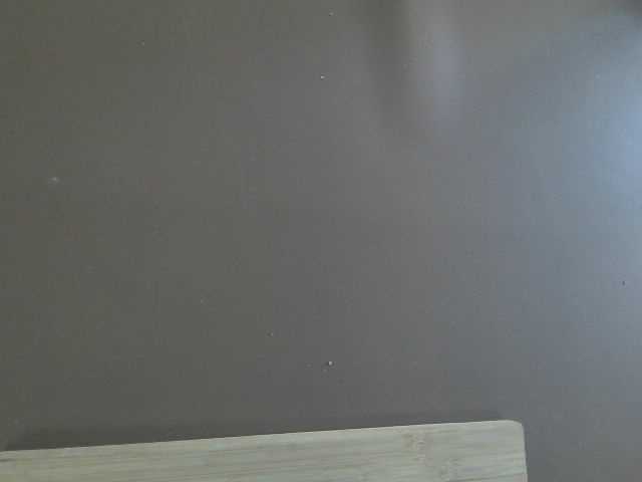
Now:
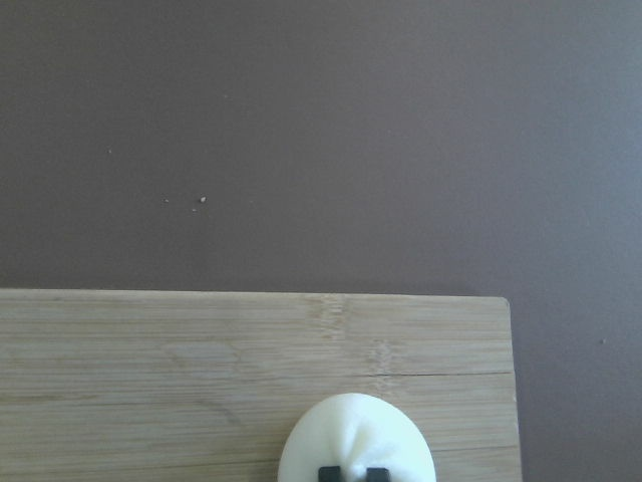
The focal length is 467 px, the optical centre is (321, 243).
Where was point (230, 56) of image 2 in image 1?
[341, 259]
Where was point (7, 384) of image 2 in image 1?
out of view
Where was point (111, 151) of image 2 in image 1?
[272, 333]
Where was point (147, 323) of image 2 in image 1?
[312, 458]
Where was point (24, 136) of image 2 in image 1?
[219, 327]
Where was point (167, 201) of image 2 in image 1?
[308, 366]
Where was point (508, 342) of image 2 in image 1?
[522, 453]
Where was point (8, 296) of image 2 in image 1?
[231, 447]
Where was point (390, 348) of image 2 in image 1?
[453, 463]
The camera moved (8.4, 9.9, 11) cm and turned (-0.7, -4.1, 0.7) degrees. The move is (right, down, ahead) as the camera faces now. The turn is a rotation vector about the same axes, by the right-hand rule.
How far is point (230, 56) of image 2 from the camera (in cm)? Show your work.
In image 1: (341, 259)
Lens distortion: small
With the camera's turn undone = (341, 259) rotated by (0.7, 4.1, -0.7) degrees = (375, 253)
Parallax in y = 253 - 56 = 197 px
Pixels from centre = 253 - 243 = 10 px
Depth = (focal length × move down - pixels from centre × move ahead) / parallax = (467 × 9.9 - 10 × 11) / 197 = (4623.3 - 110) / 197 = 4513.3 / 197 = 22.9 cm
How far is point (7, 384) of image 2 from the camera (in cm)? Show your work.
In image 1: out of view, so can't triangulate
Estimated depth ≈ 16.6 cm
